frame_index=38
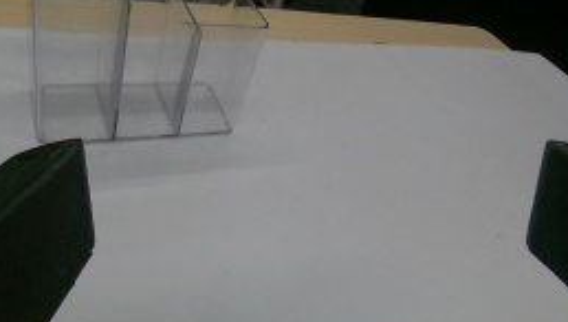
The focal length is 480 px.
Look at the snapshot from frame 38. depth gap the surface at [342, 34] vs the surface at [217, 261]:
29.0 cm
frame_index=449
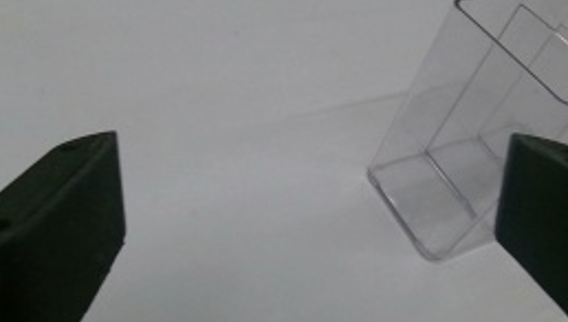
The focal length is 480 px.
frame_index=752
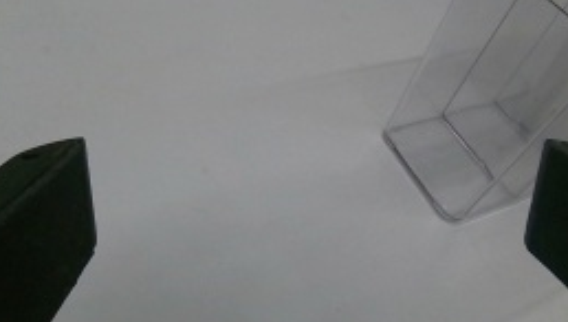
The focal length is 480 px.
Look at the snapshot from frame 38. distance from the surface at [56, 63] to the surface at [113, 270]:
10.9 cm
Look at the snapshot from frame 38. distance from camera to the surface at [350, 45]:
49.2 cm
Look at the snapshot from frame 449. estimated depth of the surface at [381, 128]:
27.4 cm
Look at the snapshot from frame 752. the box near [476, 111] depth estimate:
19.3 cm
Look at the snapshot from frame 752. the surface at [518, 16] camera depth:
16.3 cm
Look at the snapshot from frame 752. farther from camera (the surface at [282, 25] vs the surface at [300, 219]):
the surface at [282, 25]
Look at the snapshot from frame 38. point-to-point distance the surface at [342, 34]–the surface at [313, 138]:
23.1 cm
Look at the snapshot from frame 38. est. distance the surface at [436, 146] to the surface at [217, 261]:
23.1 cm
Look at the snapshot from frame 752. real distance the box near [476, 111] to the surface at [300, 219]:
8.4 cm
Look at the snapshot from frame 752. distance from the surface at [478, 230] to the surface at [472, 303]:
3.7 cm
